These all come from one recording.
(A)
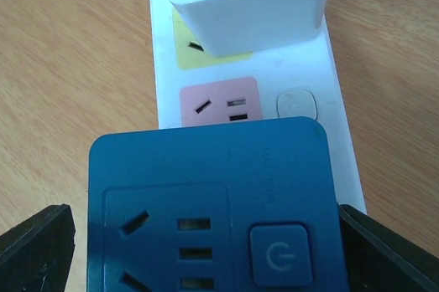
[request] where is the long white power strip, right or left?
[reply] right
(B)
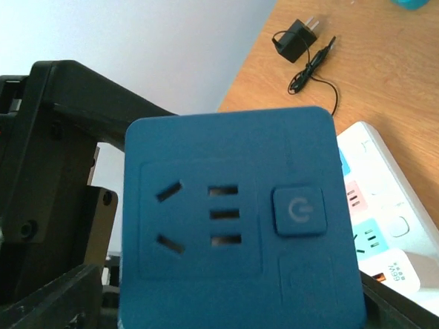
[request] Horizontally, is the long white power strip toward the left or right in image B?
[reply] right
